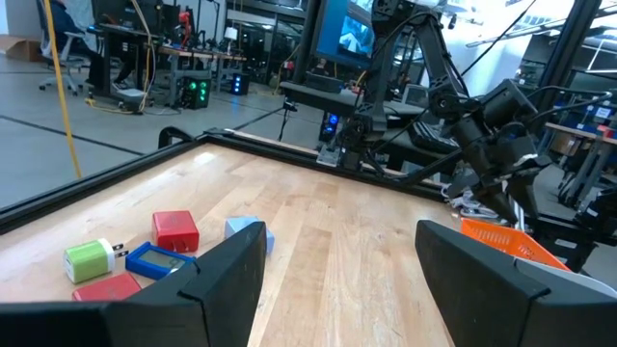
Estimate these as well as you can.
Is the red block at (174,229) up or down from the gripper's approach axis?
down
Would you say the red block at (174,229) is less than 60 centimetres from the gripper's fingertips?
yes
